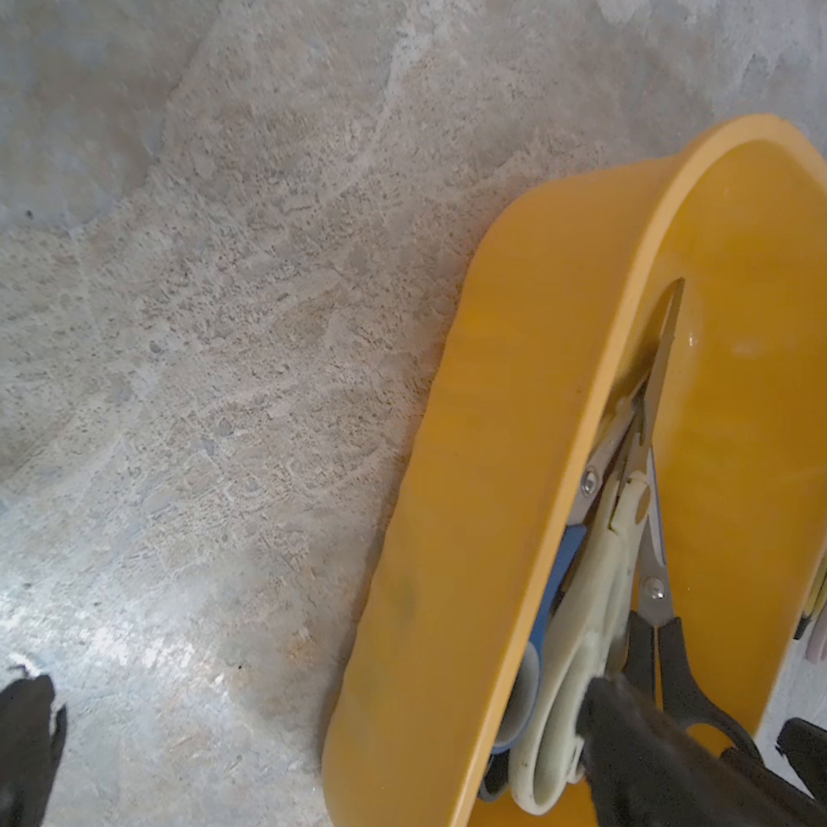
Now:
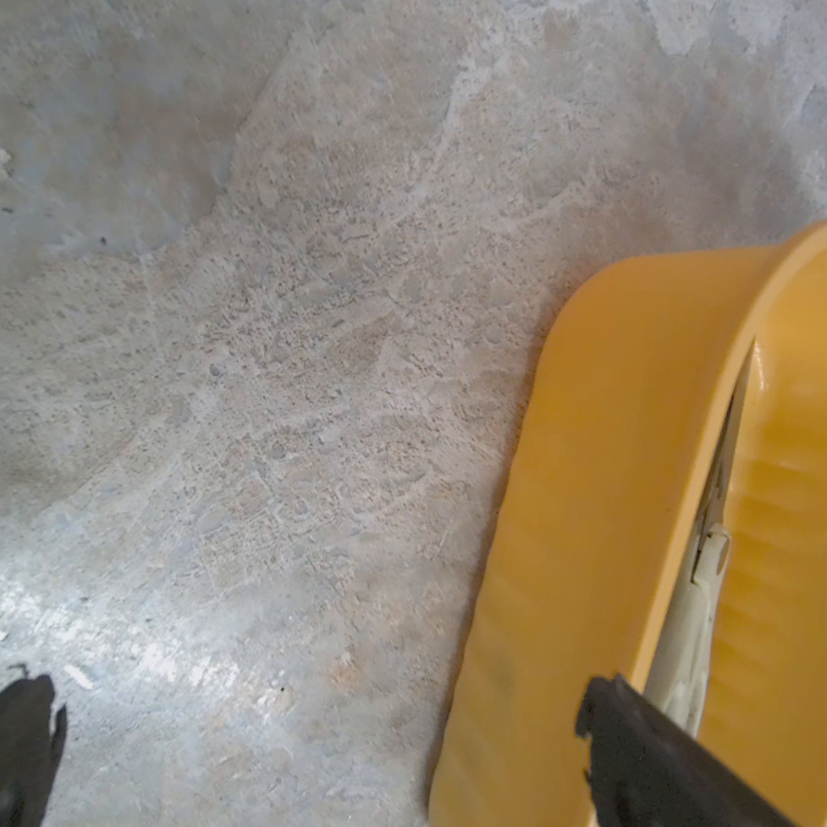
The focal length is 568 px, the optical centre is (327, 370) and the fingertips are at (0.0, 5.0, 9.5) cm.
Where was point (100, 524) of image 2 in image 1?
[40, 508]
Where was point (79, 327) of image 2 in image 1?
[8, 304]
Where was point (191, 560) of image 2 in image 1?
[139, 542]
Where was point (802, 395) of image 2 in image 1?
[729, 351]
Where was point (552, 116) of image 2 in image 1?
[495, 84]
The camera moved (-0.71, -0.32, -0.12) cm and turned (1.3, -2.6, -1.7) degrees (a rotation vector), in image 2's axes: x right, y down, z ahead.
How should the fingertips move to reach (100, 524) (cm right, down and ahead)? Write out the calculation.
Match in image 1: (40, 508)
Lens distortion: small
Corrected for the turn = (40, 508) rotated by (-1.3, 2.6, 1.7) degrees = (66, 510)
Shift in x = 66 - 100 = -34 px
Pixels from centre = 66 - 327 = -261 px
Depth = (focal length · move right - pixels from centre · move ahead) / shift = (568 · (-0.71) - (-261) · (-0.12)) / (-34) = (-403.28 - 31.32) / (-34) = -434.6 / (-34) = 12.8 cm
Right of the camera ≈ -5.1 cm
Down from the camera ≈ 3.2 cm
From the fingertips = (right, down, depth) - fingertips = (-5.1, 3.2, 12.8) - (0.0, 5.0, 9.5) = (-5.1, -1.8, 3.3) cm
Between the fingers? no
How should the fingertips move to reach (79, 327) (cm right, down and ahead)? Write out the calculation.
Match in image 1: (8, 304)
Lens distortion: small
Corrected for the turn = (8, 304) rotated by (-1.3, 2.6, 1.7) degrees = (44, 310)
Shift in x = 44 - 79 = -35 px
Pixels from centre = 44 - 327 = -283 px
Depth = (focal length · move right - pixels from centre · move ahead) / shift = (568 · (-0.71) - (-283) · (-0.12)) / (-35) = (-403.28 - 33.96) / (-35) = -437.24 / (-35) = 12.5 cm
Right of the camera = (x - centre x) · depth / focal length = (79 - 327) · 12.5 / 568 = -5.5 cm
Down from the camera = (y - centre y) · depth / focal length = (327 - 370) · 12.5 / 568 = -0.9 cm
From the fingertips = (right, down, depth) - fingertips = (-5.5, -0.9, 12.5) - (0.0, 5.0, 9.5) = (-5.5, -5.9, 3.0) cm
Between the fingers? no
